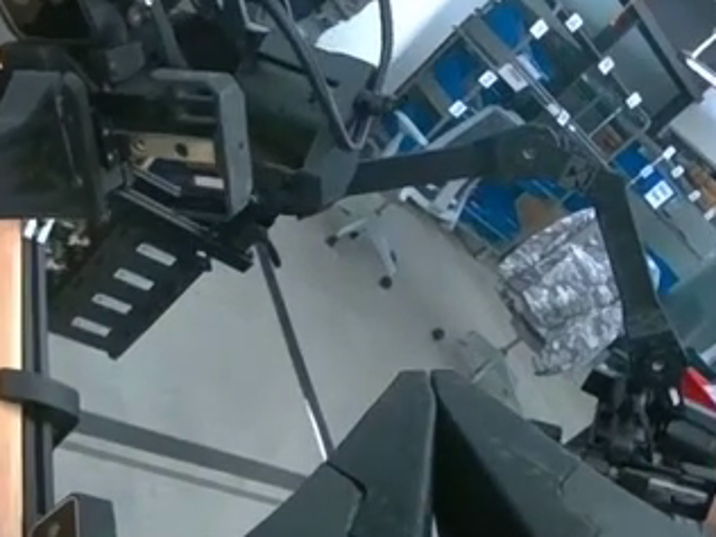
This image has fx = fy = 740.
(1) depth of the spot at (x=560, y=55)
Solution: Roughly 190.8 in from the viewpoint.
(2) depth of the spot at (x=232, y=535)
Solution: Roughly 71.7 in from the viewpoint.
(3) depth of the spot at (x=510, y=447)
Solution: Roughly 3.1 in from the viewpoint.
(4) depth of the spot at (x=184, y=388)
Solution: Roughly 82.6 in from the viewpoint.
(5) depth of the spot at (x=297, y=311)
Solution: Roughly 116.6 in from the viewpoint.
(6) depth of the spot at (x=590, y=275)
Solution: Roughly 133.0 in from the viewpoint.
